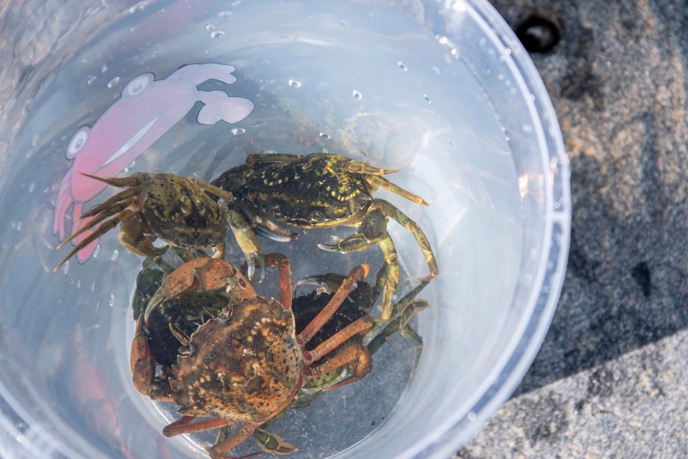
(1) The orange speckled shell at pixel <240, 364> width?
1) 210 millimeters
2) 107 millimeters
3) 55 millimeters
Solution: 3
(2) The green shore crab at pixel <244, 352> width?
1) 95 millimeters
2) 42 millimeters
3) 63 millimeters
Solution: 1
(3) What is the real-world size of the dark green mottled shell at pixel <301, 189> at its longest?
1) 295 millimeters
2) 109 millimeters
3) 179 millimeters
4) 66 millimeters
Solution: 4
